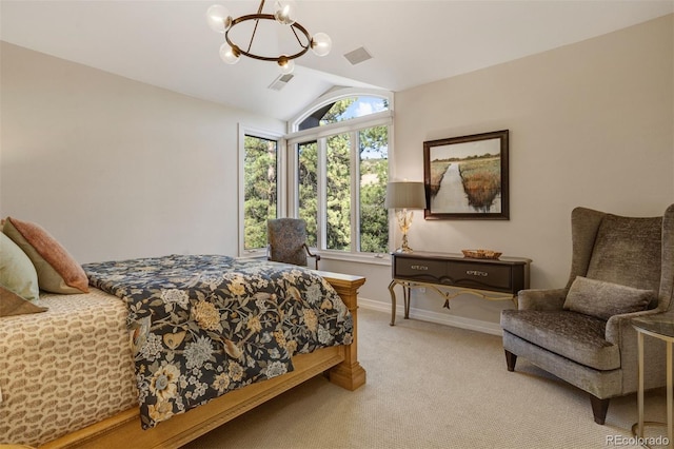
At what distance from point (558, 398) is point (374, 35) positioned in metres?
3.22

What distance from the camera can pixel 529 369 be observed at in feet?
8.33

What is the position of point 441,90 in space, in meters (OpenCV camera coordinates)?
(1.13, -1.45, 3.67)

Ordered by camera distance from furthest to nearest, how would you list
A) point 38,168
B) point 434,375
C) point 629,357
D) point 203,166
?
point 203,166 → point 38,168 → point 434,375 → point 629,357

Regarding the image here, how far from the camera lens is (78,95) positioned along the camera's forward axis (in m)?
3.23

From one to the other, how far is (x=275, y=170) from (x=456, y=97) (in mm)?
2796

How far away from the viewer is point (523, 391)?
222 centimetres

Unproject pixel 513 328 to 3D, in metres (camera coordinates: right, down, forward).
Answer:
(1.24, 0.73, 2.39)

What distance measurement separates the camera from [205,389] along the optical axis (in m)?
1.49

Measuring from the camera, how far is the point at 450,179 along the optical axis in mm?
3586

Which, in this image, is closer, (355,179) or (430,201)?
(430,201)

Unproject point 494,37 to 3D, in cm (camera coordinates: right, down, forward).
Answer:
(138, -163, 297)

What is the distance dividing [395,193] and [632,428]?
96.4 inches

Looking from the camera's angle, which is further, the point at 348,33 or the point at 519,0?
the point at 348,33

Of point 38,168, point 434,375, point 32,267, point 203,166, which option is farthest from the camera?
point 203,166

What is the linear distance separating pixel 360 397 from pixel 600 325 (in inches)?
62.0

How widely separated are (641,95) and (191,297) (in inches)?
137

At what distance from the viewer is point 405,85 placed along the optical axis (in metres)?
3.88

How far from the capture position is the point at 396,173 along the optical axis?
4.04 m

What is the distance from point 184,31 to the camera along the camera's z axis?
3207mm

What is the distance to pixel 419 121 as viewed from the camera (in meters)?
3.85

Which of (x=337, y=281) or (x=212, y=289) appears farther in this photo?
(x=337, y=281)

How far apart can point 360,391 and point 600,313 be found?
1.64 meters
